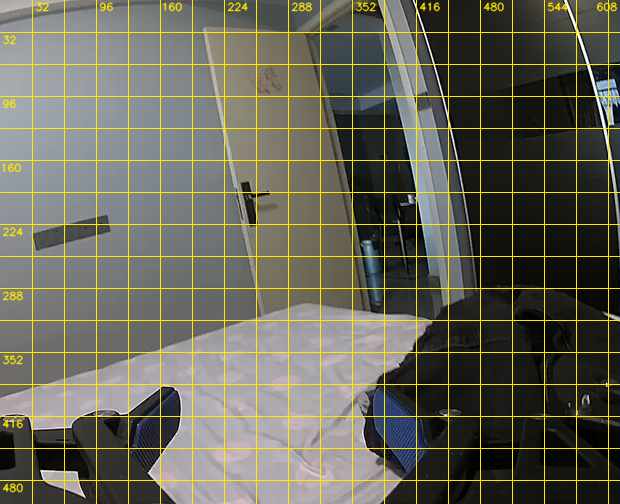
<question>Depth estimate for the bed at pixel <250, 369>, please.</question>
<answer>About 100.1 cm.</answer>
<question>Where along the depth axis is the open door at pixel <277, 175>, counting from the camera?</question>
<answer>About 218.5 cm.</answer>
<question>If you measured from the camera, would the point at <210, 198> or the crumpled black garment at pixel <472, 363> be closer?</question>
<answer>The crumpled black garment at pixel <472, 363>.</answer>
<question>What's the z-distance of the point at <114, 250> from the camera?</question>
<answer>About 179.4 cm.</answer>
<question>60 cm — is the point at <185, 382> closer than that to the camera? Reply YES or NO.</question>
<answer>NO.</answer>
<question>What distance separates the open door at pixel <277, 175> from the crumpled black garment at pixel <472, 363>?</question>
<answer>About 180.7 cm.</answer>
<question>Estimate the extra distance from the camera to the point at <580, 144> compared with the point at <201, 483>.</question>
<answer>About 84.3 cm.</answer>
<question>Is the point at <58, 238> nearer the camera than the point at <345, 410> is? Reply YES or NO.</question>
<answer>NO.</answer>
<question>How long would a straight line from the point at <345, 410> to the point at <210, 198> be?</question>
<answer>About 153.3 cm.</answer>
